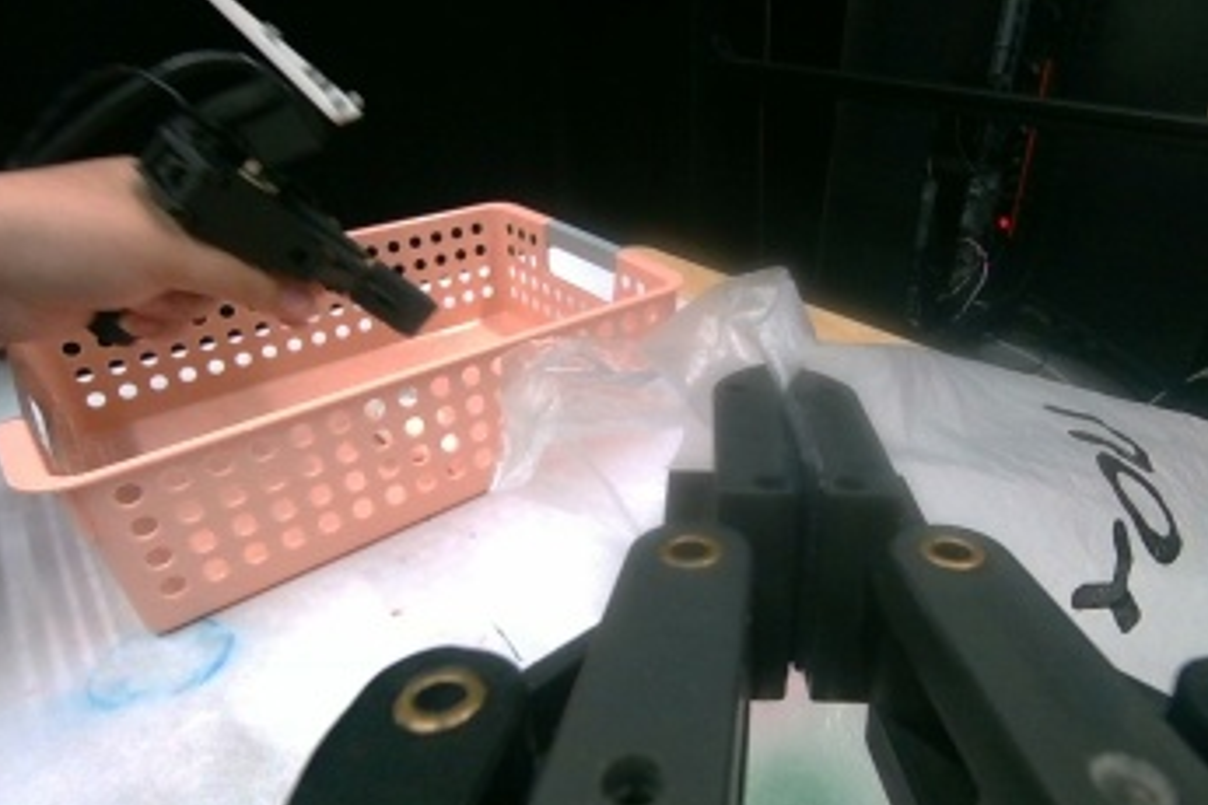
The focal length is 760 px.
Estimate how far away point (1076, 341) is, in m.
1.850
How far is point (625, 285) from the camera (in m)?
0.446
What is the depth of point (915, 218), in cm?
179.5
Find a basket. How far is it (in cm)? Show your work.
Pixel: (239, 446)
Edge pixels: (66, 497), (676, 291)
Span in pixels = sqrt((676 - 66)^2 + (497 - 291)^2) = 644 px
Physical span: about 26.6 cm
Depth = focal length * physical span / span in pixels = 760 * 26.6 / 644 = 31.4 cm
